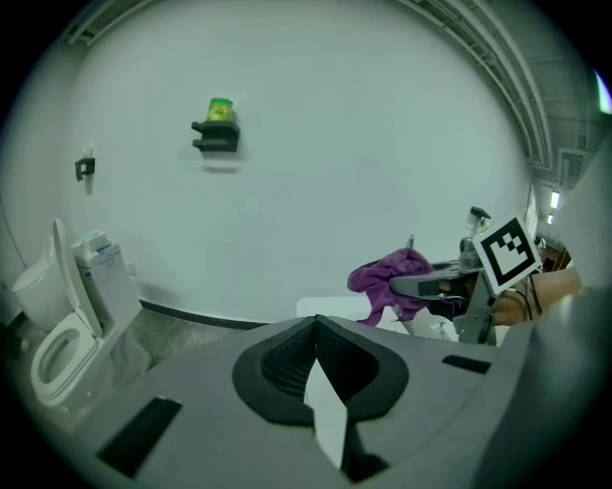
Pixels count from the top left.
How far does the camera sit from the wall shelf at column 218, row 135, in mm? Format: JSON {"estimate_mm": 438}
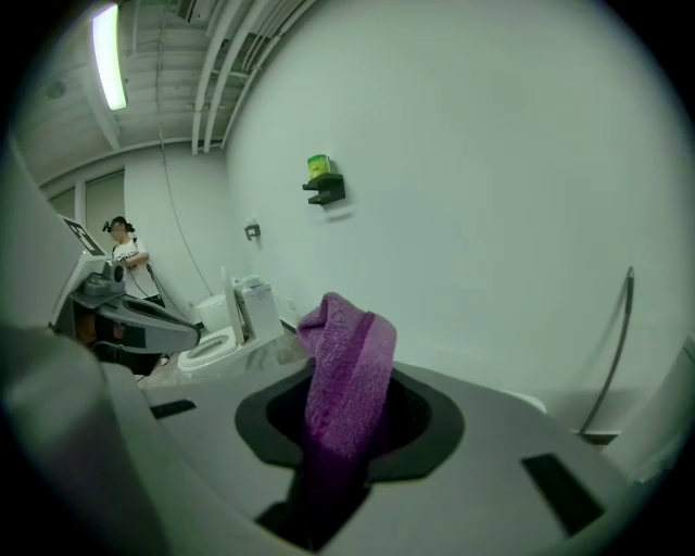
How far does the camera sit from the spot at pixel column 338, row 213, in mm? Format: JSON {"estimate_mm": 707}
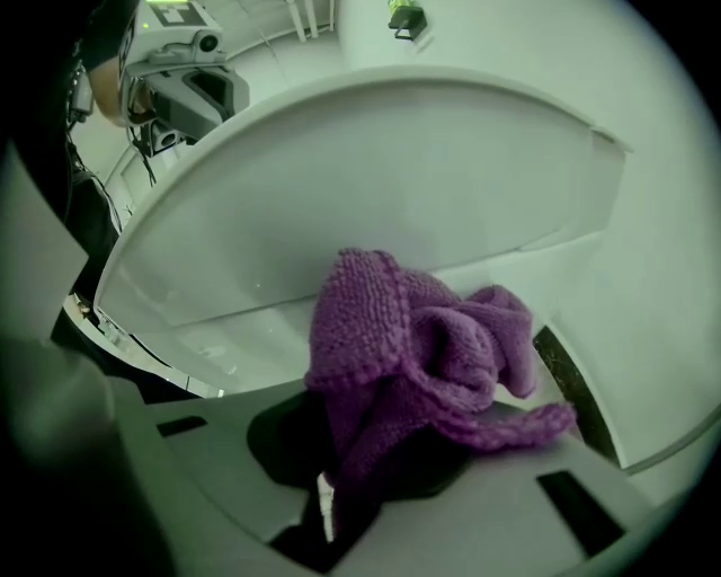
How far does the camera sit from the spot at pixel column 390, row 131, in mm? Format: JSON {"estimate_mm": 53}
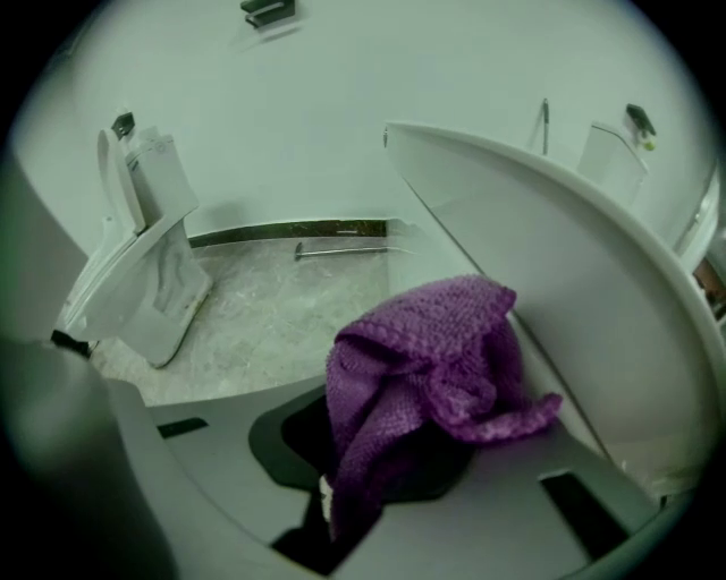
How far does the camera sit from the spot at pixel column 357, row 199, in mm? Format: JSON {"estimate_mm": 751}
